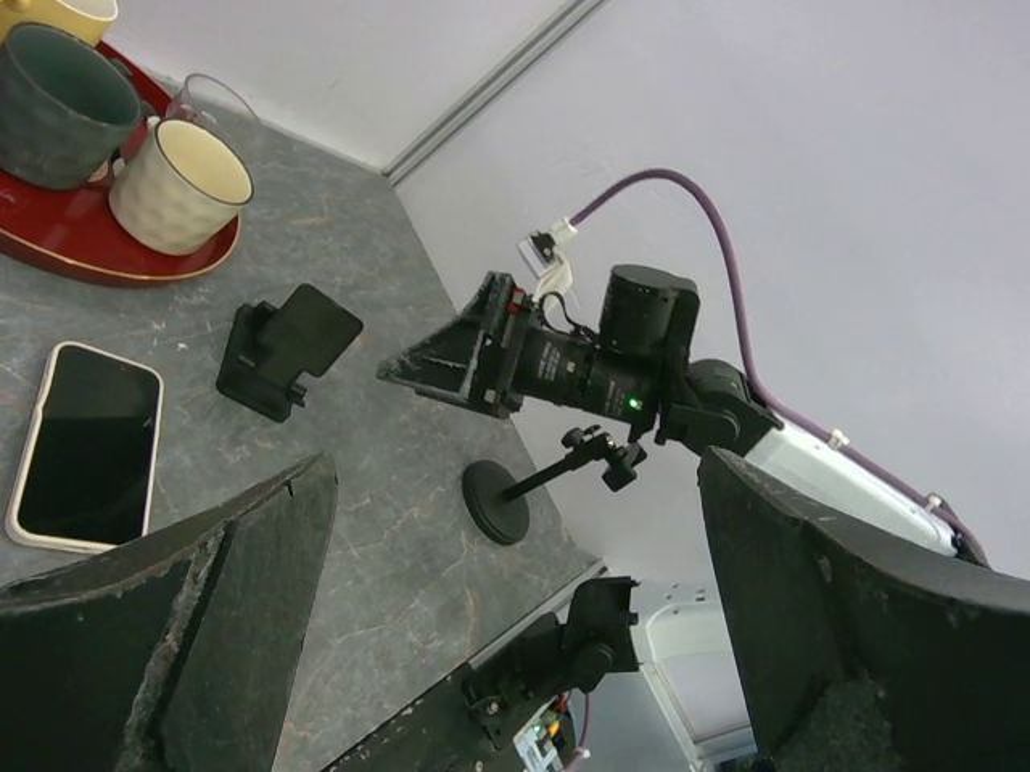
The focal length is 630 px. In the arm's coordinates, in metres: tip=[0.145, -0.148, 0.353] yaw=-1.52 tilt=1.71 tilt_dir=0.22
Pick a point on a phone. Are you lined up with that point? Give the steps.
Phone: at (84, 486)
Spot straight below the gripper: left of the picture
Gap right in the picture ≈ -0.037 m (as if seen from straight overhead; perspective puts the point's pixel right of the landing spot)
Gap up in the picture ≈ 0.172 m
Picture right, in the arm's axes = (cos(yaw), sin(yaw)) = (cos(-1.52), sin(-1.52)) = (0.051, -0.999)
Picture up, in the arm's axes = (-sin(yaw), cos(yaw)) = (0.999, 0.051)
Move = gap right × picture right + gap up × picture up = -0.037 × (0.051, -0.999) + 0.172 × (0.999, 0.051) = (0.170, 0.046) m
Goal = tip + move = (0.145, -0.148) + (0.170, 0.046) = (0.315, -0.102) m
Distance to move = √(0.170² + 0.046²) = 0.176 m
Lined up (within 0.02 m)? 0.176 ≥ 0.02, so no
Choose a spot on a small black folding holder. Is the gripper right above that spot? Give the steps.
Small black folding holder: at (277, 344)
Spot straight below the gripper: left of the picture
Gap right in the picture ≈ 0.013 m
Gap up in the picture ≈ 0.343 m
Picture right, in the arm's axes = (cos(yaw), sin(yaw)) = (cos(-1.52), sin(-1.52)) = (0.051, -0.999)
Picture up, in the arm's axes = (-sin(yaw), cos(yaw)) = (0.999, 0.051)
Move = gap right × picture right + gap up × picture up = 0.013 × (0.051, -0.999) + 0.343 × (0.999, 0.051) = (0.343, 0.005) m
Goal = tip + move = (0.145, -0.148) + (0.343, 0.005) = (0.488, -0.143) m
Distance to move = √(0.343² + 0.005²) = 0.343 m
Lined up (within 0.02 m)? 0.343 ≥ 0.02, so no
